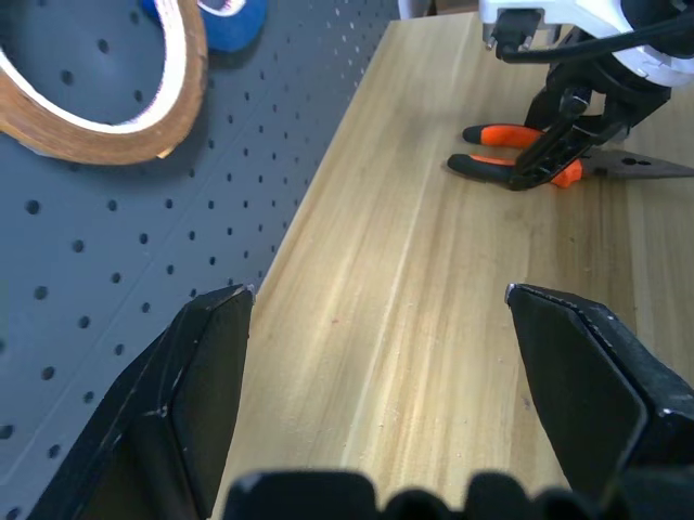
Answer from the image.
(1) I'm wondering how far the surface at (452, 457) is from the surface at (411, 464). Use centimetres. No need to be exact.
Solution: 2 cm.
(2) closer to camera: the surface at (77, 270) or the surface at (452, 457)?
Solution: The surface at (77, 270).
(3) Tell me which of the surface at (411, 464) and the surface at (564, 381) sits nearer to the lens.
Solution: The surface at (564, 381).
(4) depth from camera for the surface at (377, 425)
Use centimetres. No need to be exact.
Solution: 24 cm.
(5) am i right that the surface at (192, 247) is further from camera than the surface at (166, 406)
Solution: Yes.
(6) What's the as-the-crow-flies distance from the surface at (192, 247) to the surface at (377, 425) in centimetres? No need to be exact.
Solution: 15 cm.
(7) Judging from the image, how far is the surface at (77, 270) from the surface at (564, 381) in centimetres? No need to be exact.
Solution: 19 cm.
